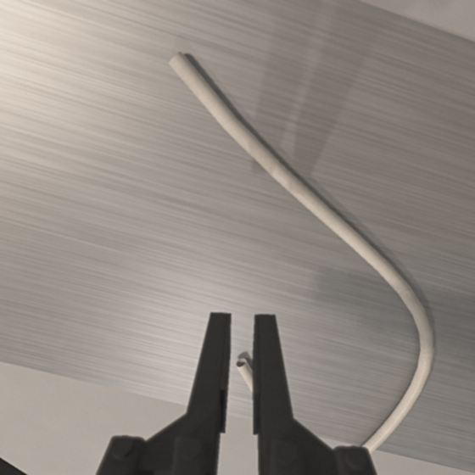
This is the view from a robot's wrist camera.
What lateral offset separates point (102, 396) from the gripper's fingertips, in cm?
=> 9.1 cm left, more or less.
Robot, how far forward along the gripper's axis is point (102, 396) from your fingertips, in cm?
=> Still 5.2 cm.
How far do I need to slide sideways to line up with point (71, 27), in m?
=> 0.066 m left to line up with point (71, 27).
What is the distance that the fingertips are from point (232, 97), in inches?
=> Distance is 3.7 in.
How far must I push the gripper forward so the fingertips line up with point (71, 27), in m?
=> About 0.053 m.
